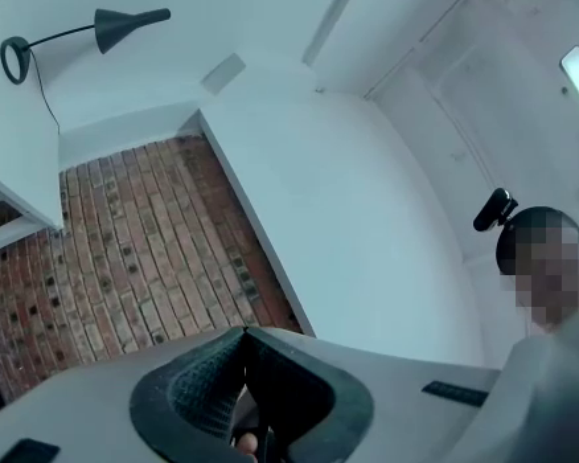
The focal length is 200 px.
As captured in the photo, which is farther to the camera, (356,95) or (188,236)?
(356,95)

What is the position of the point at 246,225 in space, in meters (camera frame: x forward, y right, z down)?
(0.835, -0.182, -0.026)

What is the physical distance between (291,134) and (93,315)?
3.778ft

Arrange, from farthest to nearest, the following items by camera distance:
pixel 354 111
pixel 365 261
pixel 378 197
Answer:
pixel 354 111, pixel 378 197, pixel 365 261

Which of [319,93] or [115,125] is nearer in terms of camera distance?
[115,125]

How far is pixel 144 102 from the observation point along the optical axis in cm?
59.1

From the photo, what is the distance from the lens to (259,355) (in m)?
0.088

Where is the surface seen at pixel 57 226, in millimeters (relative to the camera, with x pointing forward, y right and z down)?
(322, -638, -13)

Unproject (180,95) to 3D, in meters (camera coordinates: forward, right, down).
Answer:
(0.682, -0.447, -0.607)

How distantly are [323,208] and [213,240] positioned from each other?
48.5 centimetres

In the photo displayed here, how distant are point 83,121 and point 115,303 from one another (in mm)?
719

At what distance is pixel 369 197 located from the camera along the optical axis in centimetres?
106.6

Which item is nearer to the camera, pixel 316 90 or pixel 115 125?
pixel 115 125

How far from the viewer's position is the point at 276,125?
929mm

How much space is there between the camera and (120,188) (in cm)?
61.2

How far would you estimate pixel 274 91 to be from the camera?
0.930 meters

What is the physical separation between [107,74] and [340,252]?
1194 mm

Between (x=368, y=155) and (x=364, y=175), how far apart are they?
202 millimetres

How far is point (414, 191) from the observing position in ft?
4.473

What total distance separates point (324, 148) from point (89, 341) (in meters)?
1.333

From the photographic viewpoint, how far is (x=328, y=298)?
755 mm

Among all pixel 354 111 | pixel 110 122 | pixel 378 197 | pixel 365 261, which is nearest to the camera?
pixel 110 122

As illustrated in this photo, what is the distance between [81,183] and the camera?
20.70 inches
